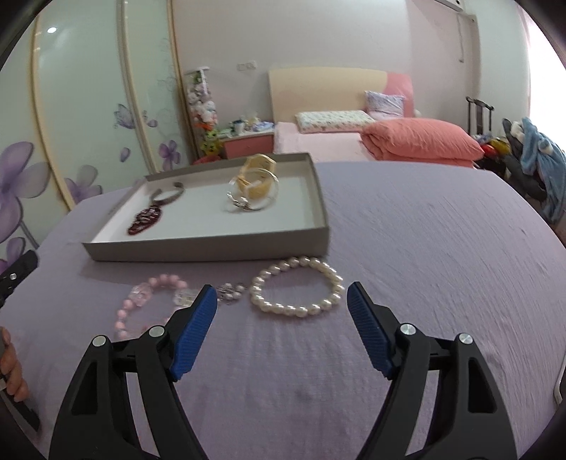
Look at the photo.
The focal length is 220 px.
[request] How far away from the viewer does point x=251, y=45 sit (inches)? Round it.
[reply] 59
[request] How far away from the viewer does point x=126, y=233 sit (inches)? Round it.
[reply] 11
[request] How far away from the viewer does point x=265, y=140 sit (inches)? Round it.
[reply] 70
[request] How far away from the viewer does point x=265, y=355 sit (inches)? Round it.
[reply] 5
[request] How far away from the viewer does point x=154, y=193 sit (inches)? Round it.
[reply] 14
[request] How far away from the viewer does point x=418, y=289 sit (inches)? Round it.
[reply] 6
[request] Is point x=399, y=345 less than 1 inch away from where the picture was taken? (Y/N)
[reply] N
